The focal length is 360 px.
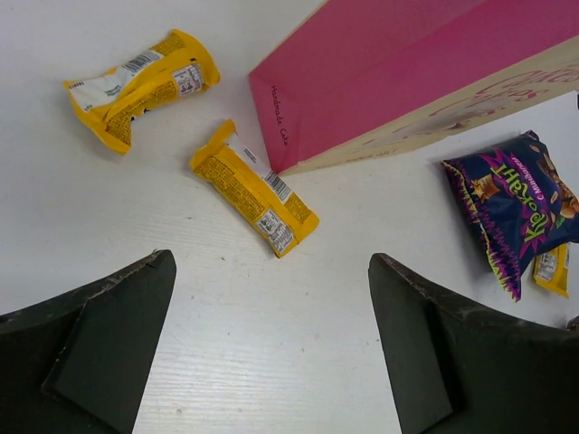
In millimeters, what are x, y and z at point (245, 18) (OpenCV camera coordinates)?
(-39, -210, 367)

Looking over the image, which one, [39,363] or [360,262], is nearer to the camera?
[39,363]

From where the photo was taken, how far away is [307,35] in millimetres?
279

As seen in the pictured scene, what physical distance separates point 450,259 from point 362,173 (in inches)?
6.80

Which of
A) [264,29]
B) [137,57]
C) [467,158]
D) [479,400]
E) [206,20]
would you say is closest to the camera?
[479,400]

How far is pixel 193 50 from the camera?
316mm

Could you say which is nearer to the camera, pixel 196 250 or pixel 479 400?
pixel 479 400

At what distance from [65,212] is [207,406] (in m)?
0.200

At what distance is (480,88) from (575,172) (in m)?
0.605

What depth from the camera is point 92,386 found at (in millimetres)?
89

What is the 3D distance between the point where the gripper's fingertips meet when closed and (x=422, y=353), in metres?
0.073

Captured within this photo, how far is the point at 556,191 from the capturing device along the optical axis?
0.476 m

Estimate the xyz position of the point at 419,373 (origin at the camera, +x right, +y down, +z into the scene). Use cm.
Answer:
(3.7, 4.1, 9.5)

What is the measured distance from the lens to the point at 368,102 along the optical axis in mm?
248

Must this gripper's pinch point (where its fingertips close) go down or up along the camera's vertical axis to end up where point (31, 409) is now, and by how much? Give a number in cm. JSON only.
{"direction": "down", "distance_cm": 2.1}

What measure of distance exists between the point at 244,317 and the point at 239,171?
135 millimetres

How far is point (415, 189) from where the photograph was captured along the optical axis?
1.473 feet

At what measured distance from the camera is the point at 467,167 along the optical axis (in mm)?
452

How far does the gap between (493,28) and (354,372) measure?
32.7 centimetres

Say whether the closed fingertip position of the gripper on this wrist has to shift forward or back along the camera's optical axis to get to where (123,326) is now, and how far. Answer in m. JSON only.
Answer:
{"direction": "back", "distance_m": 0.044}

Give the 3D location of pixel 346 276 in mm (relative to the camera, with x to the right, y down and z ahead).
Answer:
(70, 61, 386)

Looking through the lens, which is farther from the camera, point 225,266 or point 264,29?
point 264,29

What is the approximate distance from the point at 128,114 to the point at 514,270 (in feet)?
1.522

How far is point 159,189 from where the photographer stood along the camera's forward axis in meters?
0.308

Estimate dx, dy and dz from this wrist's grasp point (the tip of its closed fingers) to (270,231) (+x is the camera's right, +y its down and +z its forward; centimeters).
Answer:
(-0.6, -0.7, 18.1)

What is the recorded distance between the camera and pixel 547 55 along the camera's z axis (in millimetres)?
178

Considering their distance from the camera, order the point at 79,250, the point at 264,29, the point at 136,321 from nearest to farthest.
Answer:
the point at 136,321, the point at 79,250, the point at 264,29
